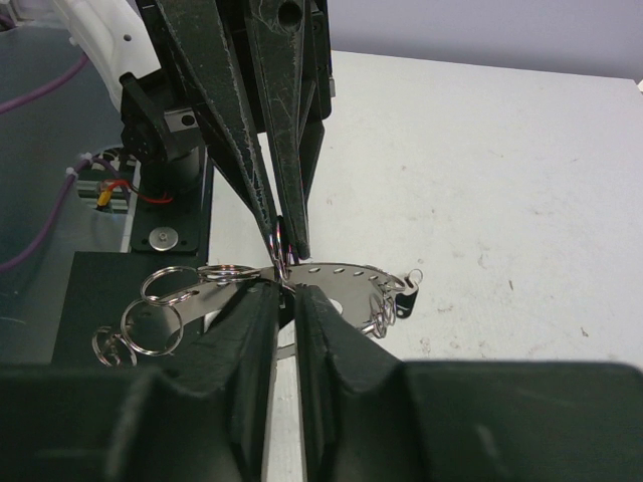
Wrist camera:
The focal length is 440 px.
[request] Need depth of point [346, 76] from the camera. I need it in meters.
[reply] 0.650m
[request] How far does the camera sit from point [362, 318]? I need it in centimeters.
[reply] 17.6cm
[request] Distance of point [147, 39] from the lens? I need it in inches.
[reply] 14.8in
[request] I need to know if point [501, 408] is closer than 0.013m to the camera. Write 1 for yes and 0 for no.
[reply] 0
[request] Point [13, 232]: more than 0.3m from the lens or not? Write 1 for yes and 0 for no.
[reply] 1
